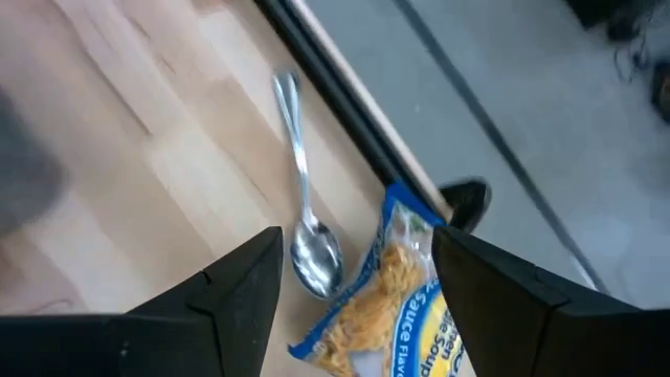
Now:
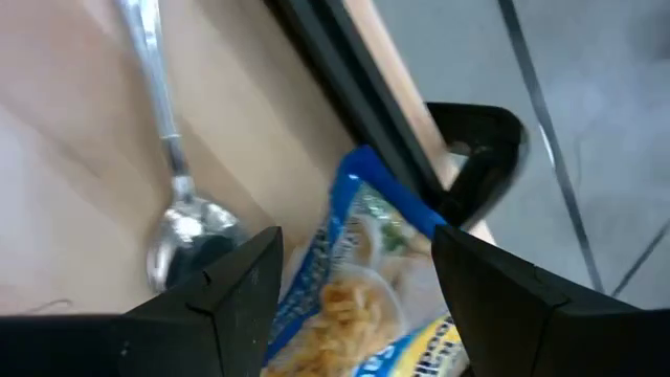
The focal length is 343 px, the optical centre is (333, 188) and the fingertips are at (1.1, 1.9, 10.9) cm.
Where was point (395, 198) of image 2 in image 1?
[415, 208]
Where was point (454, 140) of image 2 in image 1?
[453, 203]
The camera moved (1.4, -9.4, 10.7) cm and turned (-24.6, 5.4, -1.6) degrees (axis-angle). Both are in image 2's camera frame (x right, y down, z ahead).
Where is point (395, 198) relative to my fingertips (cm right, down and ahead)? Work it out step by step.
Same point in image 1: (415, 208)
Lens distortion: small
Corrected for the turn = (415, 208) rotated by (24.6, -5.4, 1.6) degrees = (387, 58)
Parallax in y = 58 - 198 = -140 px
Pixels from centre = 58 - 188 = -130 px
Depth = (focal length * move down - pixels from centre * move ahead) / parallax = (343 * (-9.4) - (-130) * 10.7) / (-140) = (-3224.2 - (-1391)) / (-140) = -1833.2 / (-140) = 13.1 cm
Right of the camera = (x - centre x) * depth / focal length = (395 - 333) * 13.1 / 343 = 2.4 cm
Down from the camera = (y - centre y) * depth / focal length = (198 - 188) * 13.1 / 343 = 0.4 cm
From the fingertips = (right, down, depth) - fingertips = (2.4, 0.4, 13.1) - (1.1, 1.9, 10.9) = (1.3, -1.5, 2.2) cm
Would the fingertips close on that exact spot? no
